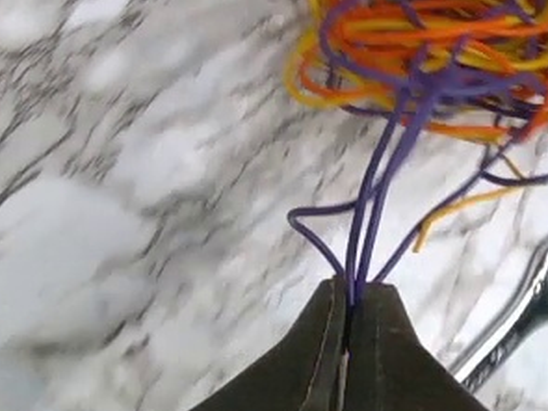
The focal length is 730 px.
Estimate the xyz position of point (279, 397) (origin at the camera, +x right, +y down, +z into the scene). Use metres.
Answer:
(0.001, 0.023, 0.086)

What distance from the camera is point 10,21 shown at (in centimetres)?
15.8

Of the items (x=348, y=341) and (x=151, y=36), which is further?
(x=151, y=36)

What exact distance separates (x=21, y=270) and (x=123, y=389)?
1.52 inches

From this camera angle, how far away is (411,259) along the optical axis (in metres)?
0.214

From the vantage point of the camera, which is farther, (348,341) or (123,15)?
(123,15)

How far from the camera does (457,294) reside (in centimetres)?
22.4

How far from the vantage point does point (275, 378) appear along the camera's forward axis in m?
0.093

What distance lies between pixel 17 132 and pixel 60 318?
0.141 ft

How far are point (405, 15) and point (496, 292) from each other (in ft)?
0.330

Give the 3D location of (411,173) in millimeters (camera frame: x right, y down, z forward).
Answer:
(40, -9, 208)

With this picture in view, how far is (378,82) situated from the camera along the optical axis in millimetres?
188

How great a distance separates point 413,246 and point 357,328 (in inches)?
4.12

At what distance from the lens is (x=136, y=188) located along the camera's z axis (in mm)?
176

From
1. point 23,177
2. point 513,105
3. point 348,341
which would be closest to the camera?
point 348,341

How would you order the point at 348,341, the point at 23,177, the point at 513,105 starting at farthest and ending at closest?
the point at 513,105
the point at 23,177
the point at 348,341

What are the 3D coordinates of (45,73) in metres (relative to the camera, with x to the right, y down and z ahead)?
(-0.048, -0.028, 0.163)

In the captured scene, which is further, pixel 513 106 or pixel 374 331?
pixel 513 106

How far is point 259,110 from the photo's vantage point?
0.185 metres

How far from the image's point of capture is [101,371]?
181 mm

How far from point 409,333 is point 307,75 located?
0.316ft

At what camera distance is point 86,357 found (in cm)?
17.9
